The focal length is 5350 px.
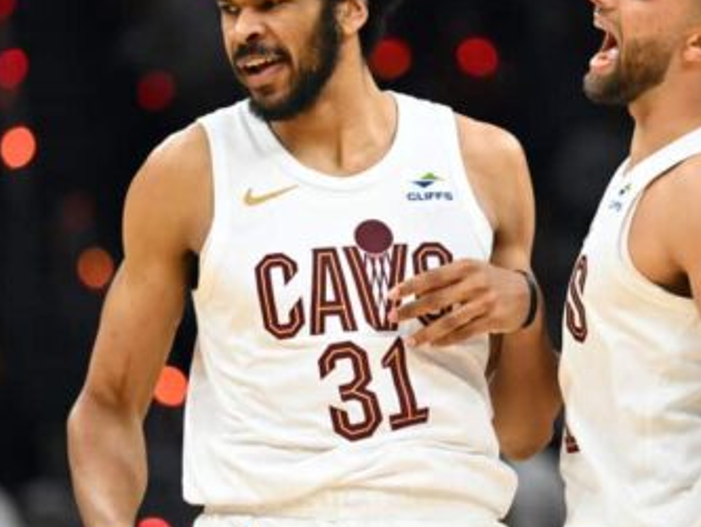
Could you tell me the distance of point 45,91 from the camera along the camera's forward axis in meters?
22.5

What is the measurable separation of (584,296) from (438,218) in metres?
0.91

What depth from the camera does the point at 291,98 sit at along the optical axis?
33.0 ft

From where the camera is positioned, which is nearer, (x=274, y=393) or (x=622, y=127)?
(x=274, y=393)

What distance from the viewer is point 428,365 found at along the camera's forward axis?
9977 millimetres

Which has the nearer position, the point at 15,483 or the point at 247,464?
the point at 247,464

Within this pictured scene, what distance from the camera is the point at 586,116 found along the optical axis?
2239cm

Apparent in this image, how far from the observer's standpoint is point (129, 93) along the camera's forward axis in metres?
22.2

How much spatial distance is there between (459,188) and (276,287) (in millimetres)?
540

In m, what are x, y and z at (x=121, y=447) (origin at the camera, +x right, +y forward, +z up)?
(-0.44, 10.21, -0.35)

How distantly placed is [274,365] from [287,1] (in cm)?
71

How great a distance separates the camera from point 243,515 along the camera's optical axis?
986 cm

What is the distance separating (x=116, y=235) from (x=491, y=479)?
1188cm

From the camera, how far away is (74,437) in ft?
33.5

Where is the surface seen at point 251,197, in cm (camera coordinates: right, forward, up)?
(-19, 1008, 12)

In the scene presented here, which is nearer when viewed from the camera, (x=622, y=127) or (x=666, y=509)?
(x=666, y=509)

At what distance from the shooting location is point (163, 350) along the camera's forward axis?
1031 centimetres

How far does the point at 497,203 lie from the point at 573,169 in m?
11.3

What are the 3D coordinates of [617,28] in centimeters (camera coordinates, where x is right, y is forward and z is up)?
(47, 945, 41)

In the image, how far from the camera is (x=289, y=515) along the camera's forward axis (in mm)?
9795

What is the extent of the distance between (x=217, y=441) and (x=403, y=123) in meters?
0.85
